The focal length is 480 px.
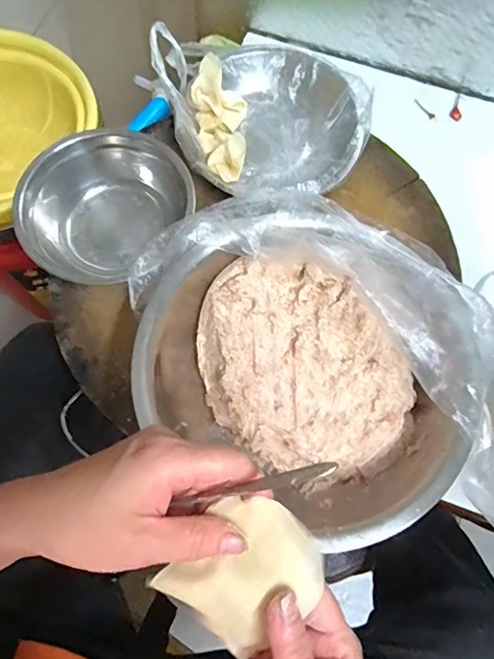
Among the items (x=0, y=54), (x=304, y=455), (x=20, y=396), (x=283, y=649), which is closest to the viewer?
(x=283, y=649)

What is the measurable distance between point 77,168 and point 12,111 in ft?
1.438

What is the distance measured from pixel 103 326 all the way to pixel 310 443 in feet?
0.769

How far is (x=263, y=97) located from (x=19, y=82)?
18.48 inches

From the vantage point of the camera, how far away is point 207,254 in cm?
40.7

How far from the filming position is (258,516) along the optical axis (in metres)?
0.263

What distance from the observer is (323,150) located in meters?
0.533

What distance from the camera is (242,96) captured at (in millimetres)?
548

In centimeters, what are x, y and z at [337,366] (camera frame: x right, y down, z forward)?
(7.6, 3.2, 40.4)

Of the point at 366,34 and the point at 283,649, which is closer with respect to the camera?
the point at 283,649

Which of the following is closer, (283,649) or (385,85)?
(283,649)

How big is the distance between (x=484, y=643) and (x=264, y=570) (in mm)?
303

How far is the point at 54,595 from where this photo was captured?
1.378 ft

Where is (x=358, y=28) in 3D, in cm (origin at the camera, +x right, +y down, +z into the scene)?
(15.0, -40.4, 65.6)

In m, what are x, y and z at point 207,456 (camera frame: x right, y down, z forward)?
(-0.021, 0.066, 0.249)

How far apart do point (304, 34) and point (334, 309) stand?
18.83 inches

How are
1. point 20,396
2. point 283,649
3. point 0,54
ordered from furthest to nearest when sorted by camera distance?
point 0,54 → point 20,396 → point 283,649

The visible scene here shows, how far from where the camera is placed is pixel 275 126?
0.550m

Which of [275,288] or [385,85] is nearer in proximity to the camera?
[275,288]

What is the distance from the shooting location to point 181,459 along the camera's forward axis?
0.804ft

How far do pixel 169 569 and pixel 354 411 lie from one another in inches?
7.92

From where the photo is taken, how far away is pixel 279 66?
54.3cm

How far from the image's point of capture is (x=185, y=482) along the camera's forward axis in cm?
24.9
